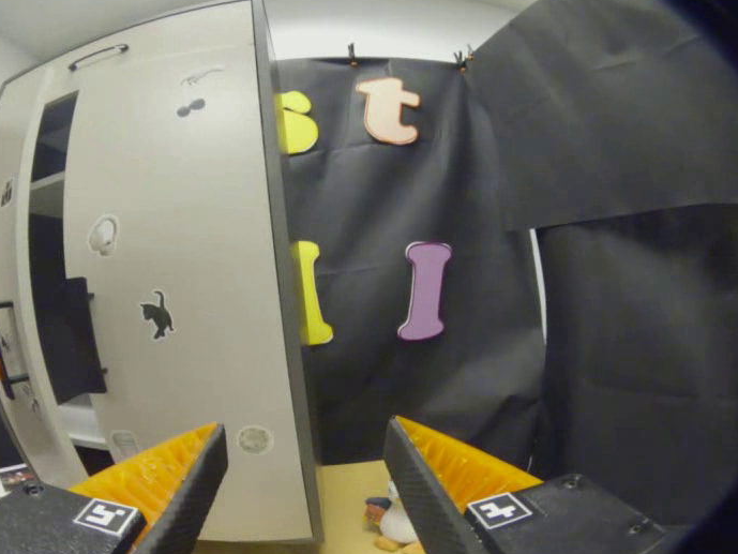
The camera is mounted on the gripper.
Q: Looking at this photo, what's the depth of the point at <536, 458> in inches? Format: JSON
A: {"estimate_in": 34.2}
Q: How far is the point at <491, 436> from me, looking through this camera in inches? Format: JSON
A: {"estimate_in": 37.8}
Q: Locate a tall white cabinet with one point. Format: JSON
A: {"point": [177, 253]}
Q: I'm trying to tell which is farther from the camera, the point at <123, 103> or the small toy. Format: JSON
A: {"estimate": "small toy"}
